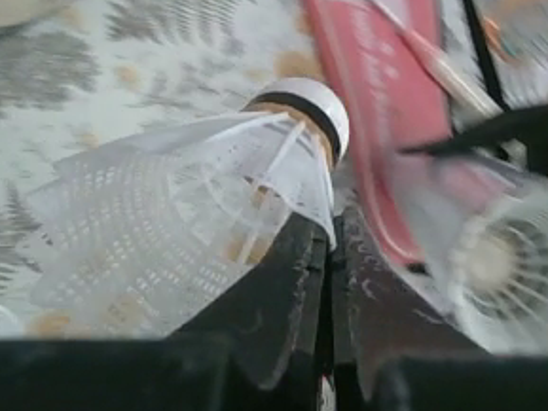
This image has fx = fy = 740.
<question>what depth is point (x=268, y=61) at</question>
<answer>about 60.8 cm</answer>
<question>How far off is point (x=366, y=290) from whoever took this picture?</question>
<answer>about 9.5 cm</answer>
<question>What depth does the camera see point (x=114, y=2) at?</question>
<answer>about 54.5 cm</answer>
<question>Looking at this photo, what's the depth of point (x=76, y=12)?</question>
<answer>about 52.6 cm</answer>
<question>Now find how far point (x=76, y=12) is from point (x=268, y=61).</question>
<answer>about 16.0 cm</answer>
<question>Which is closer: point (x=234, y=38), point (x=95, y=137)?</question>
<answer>point (x=95, y=137)</answer>
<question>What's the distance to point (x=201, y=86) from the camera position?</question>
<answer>about 56.7 cm</answer>
